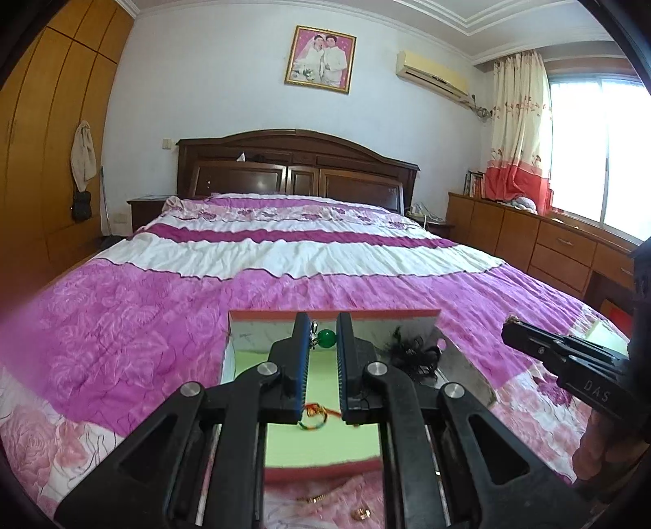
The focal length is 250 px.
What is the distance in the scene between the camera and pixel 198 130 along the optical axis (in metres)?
1.650

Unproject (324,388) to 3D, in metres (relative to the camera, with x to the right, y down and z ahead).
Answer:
(0.004, 0.151, 0.266)

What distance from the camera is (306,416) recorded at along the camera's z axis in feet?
0.739

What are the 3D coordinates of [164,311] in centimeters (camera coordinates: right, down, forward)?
(-25.6, 8.5, 34.5)

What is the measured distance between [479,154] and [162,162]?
3.174 m

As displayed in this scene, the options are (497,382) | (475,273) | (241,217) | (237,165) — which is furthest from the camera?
(237,165)

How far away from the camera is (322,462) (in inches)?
6.79

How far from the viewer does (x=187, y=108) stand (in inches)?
61.36

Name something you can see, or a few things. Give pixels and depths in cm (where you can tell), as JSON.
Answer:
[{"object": "pale green floor", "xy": [325, 443], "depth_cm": 19.3}, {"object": "round green bead", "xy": [326, 336]}, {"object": "ring", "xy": [313, 419]}, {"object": "black feathery hair ornament", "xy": [414, 354], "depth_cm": 28.3}]

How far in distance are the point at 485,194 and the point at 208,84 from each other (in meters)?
2.639

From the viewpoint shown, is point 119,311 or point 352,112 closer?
point 119,311

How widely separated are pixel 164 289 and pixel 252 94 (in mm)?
1868

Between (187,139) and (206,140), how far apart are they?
0.546ft

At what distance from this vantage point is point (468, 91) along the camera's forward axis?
75.16 inches

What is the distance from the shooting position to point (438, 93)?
6.272 feet

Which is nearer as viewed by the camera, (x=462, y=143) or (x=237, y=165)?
(x=237, y=165)

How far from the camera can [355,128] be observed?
190.8 centimetres

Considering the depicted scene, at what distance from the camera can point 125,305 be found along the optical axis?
332 millimetres
